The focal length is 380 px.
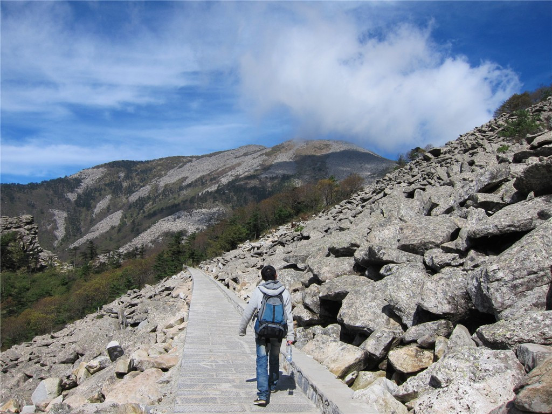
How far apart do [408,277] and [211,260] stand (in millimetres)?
33718

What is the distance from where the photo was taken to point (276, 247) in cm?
2070

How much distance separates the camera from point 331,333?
22.8 ft

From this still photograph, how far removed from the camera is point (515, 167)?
28.7ft

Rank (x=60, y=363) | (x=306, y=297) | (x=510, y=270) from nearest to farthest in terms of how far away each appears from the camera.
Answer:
(x=510, y=270) → (x=306, y=297) → (x=60, y=363)

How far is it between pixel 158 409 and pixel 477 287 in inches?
164

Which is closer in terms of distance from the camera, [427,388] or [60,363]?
[427,388]

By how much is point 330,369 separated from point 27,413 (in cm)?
670

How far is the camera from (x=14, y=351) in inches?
931

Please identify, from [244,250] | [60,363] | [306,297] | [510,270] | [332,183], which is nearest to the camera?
[510,270]

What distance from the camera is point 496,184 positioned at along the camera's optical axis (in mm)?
8695

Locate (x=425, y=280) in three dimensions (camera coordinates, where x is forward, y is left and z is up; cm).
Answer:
(589, -232, -114)

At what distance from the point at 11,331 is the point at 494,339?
48601 millimetres

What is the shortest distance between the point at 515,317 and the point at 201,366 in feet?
14.8

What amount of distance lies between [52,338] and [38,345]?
4.98 feet

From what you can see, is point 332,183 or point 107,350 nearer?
point 107,350

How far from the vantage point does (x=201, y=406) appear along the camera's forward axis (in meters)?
4.55

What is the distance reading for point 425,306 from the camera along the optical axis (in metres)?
5.21

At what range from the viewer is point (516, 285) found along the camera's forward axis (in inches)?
173

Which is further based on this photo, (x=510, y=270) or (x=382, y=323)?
(x=382, y=323)

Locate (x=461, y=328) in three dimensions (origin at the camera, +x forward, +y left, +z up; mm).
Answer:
(4684, -2280, -1490)

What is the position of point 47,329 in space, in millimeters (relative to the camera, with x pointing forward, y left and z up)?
(38188, 22979, -12261)

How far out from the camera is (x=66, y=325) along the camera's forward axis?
3497cm
